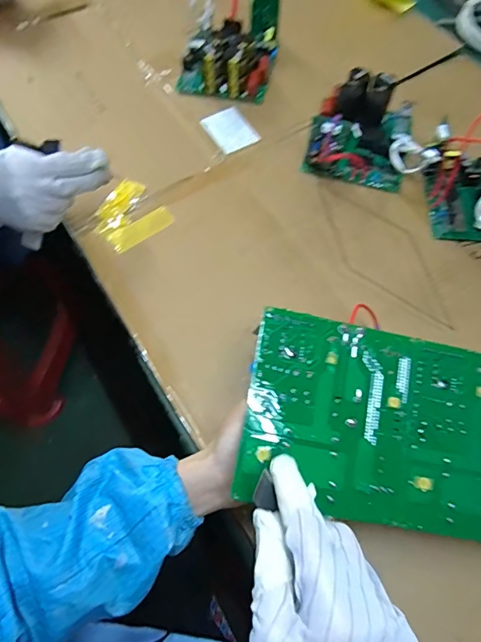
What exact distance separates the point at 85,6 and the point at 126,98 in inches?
9.21

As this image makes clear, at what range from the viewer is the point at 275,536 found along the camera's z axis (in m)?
0.263

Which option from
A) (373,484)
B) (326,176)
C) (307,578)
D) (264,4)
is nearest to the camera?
(307,578)

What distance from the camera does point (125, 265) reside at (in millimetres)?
502

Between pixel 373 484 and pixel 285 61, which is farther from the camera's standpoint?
pixel 285 61

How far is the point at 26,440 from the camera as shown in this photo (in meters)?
1.136

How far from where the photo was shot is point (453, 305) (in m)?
0.477

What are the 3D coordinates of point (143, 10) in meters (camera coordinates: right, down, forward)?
(-0.153, -0.493, 0.717)

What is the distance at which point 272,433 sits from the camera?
32.0 centimetres

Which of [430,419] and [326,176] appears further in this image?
[326,176]

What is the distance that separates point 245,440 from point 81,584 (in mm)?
156

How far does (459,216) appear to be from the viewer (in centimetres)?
50.5

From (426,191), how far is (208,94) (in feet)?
1.047

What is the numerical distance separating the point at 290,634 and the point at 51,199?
0.407 m

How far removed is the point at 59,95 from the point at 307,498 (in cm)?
61.1

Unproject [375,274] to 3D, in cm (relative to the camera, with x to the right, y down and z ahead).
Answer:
(14.7, -5.0, 49.4)

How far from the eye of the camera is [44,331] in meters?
1.067

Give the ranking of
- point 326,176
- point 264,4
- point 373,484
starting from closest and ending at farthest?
1. point 373,484
2. point 326,176
3. point 264,4

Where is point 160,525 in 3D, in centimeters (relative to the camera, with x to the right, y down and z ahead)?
(-5.7, 14.6, 32.2)

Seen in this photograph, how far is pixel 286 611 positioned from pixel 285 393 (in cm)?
13.5

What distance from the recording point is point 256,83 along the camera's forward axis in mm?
607

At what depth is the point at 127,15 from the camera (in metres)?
0.713
